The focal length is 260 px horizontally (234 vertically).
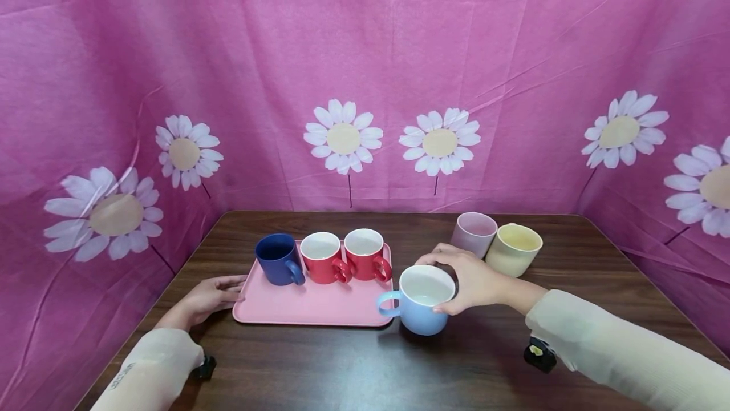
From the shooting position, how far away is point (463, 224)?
564 millimetres

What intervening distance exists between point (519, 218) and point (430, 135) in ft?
1.141

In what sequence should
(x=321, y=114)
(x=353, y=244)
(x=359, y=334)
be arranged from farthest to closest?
(x=321, y=114) → (x=353, y=244) → (x=359, y=334)

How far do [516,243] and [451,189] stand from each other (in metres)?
0.233

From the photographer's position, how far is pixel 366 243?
52.0 centimetres

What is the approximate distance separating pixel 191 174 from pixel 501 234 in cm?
71.2

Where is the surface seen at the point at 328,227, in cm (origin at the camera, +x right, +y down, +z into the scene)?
(-8.2, 6.3, 69.7)

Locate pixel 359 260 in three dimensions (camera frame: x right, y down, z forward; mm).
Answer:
(0, 122, 525)

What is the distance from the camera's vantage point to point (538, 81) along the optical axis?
1.742 ft

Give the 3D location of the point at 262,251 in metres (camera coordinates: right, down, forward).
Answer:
(-0.189, 0.098, 0.512)

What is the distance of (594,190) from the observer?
672 mm

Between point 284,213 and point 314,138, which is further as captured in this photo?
point 284,213

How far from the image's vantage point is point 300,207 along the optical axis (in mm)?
744

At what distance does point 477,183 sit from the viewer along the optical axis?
679 millimetres

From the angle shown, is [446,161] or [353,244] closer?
[353,244]

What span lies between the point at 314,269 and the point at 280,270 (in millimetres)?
67

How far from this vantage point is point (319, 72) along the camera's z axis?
530mm

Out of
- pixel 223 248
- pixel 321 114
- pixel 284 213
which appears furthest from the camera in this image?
pixel 284 213

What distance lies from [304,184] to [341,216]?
144 mm

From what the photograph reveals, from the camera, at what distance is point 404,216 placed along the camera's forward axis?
742 mm

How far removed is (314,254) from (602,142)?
706 millimetres

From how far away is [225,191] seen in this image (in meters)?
0.724
